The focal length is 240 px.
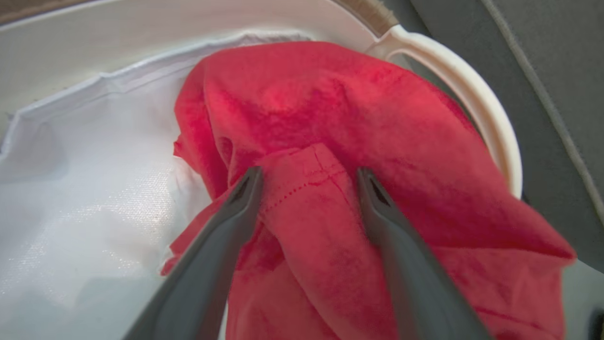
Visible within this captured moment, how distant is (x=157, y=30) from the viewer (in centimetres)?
10.3

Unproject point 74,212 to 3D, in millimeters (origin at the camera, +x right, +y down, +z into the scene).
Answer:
(-137, 26, 136)

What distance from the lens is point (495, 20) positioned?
0.677ft

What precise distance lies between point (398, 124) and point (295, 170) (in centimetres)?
4.8

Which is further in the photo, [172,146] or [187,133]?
[172,146]

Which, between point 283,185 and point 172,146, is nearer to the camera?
point 283,185

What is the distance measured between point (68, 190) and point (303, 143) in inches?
5.44

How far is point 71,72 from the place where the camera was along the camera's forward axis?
9.6 cm

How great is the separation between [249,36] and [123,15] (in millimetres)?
56

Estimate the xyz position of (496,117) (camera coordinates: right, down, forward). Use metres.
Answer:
(0.082, -0.022, 0.095)

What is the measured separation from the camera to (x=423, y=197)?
0.10 m

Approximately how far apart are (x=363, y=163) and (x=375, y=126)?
0.056ft

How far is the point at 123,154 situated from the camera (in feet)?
0.46

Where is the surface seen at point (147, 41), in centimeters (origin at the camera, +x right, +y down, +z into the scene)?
(-7.2, -6.0, 10.4)

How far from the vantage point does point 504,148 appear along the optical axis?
0.10m

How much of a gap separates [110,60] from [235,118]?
63mm

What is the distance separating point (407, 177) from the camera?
9.7 centimetres

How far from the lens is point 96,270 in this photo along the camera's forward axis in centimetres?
14.2

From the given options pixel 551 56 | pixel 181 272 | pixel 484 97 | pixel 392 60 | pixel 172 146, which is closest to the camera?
pixel 181 272

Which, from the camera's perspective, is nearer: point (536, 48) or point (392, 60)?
point (392, 60)

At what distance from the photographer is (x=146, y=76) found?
0.12m

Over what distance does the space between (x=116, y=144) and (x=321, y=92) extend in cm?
12.2

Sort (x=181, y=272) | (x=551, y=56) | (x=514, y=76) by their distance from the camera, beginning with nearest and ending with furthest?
(x=181, y=272), (x=551, y=56), (x=514, y=76)
